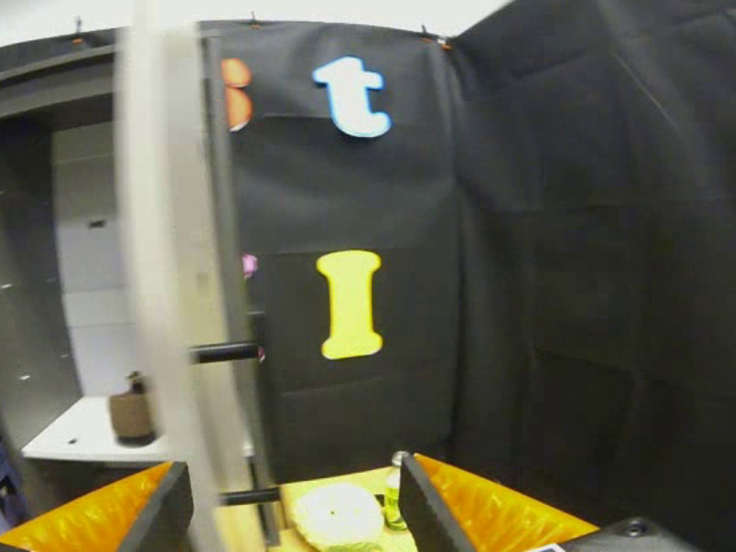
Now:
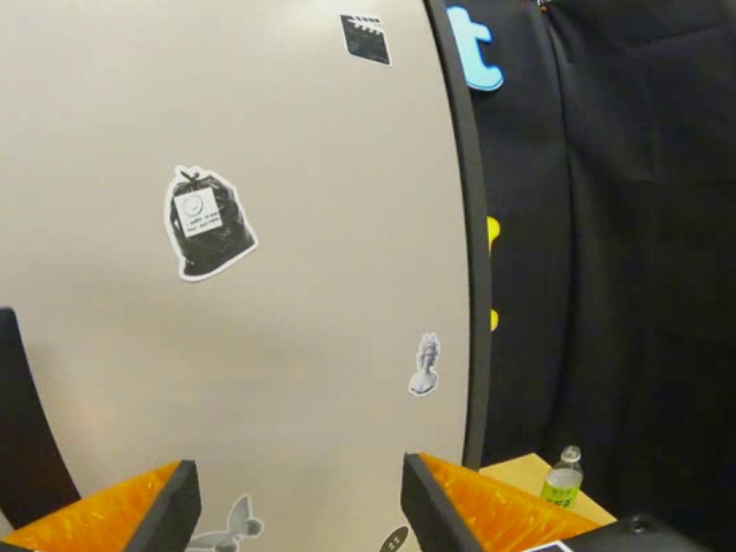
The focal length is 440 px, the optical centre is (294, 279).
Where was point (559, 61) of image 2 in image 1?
[454, 99]
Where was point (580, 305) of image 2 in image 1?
[471, 329]
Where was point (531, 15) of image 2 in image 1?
[431, 56]
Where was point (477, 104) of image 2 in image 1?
[362, 150]
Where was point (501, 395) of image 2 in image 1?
[399, 413]
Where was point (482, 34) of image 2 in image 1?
[374, 81]
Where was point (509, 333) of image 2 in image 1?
[399, 357]
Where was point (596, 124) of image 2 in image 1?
[484, 160]
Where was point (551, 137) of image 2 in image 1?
[439, 175]
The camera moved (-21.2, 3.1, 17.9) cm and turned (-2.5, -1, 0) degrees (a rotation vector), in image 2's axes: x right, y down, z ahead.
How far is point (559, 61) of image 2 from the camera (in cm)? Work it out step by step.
In image 1: (454, 99)
Lens distortion: too large to triangulate
Depth: about 81.8 cm
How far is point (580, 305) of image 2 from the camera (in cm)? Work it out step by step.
In image 1: (471, 329)
Lens distortion: too large to triangulate
Depth: about 91.4 cm
